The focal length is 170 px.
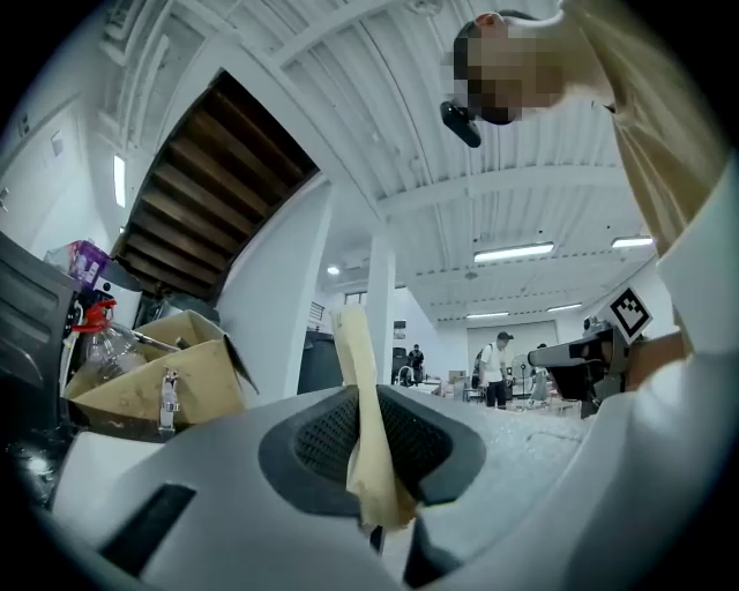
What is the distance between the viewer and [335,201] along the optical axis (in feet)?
5.30

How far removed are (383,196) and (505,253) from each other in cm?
185.6

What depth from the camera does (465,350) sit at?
576.8cm

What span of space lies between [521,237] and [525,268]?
1.07 m

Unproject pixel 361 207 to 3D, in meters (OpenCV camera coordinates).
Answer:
(-0.087, -0.984, 1.784)

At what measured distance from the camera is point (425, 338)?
6442mm

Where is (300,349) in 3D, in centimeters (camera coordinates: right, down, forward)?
(-42.6, 32.3, 101.0)

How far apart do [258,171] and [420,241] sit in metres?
2.33

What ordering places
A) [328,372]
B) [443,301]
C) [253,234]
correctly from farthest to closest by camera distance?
[443,301] > [253,234] > [328,372]

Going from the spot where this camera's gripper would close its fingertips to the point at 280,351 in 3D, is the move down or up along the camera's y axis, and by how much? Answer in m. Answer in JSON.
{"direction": "down", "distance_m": 0.286}

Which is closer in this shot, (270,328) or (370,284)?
(270,328)

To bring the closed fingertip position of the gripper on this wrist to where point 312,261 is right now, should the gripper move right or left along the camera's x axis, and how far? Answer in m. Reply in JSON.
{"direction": "left", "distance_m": 0.418}

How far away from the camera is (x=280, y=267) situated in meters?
1.35

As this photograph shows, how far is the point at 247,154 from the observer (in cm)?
111.5

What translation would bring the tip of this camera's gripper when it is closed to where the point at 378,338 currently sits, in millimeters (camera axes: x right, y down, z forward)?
(73, 361, 1577)

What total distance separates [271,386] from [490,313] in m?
5.95

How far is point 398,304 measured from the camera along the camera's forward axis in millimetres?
7250

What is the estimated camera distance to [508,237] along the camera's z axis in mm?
2225

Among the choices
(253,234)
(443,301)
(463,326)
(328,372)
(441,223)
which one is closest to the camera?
(328,372)

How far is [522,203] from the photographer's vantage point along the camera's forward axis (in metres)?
1.64

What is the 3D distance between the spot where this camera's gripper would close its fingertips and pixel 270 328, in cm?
123.9

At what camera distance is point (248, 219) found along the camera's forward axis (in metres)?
1.58

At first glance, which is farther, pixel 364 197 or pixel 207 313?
pixel 364 197

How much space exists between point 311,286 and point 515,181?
7.176 ft

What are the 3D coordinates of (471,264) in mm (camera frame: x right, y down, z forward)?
(1944, -613, 3035)

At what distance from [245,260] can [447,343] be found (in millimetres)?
6546

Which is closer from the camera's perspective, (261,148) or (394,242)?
(261,148)
